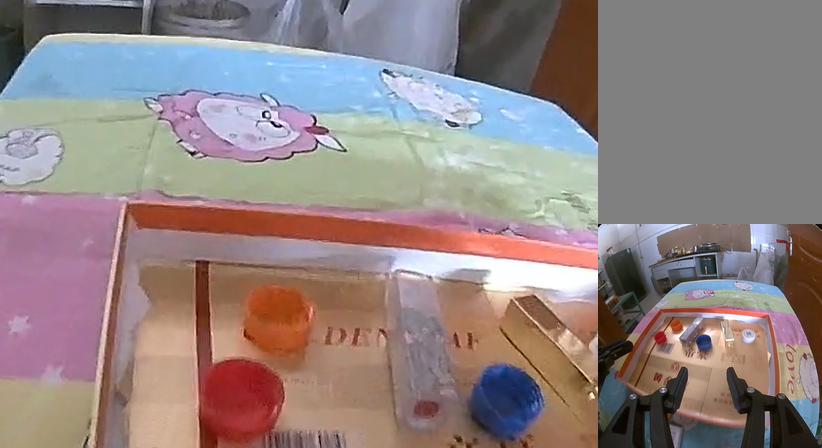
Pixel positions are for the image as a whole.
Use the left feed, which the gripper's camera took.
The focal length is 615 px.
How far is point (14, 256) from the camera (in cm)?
27.2
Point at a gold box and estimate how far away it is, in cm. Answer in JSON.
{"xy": [556, 354], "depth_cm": 26.2}
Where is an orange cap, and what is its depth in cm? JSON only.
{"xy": [278, 317], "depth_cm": 26.2}
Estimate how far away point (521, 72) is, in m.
1.374
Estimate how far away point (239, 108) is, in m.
0.427
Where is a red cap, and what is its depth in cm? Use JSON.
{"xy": [242, 398], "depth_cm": 21.7}
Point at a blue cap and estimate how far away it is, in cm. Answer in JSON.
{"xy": [507, 398], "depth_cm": 24.1}
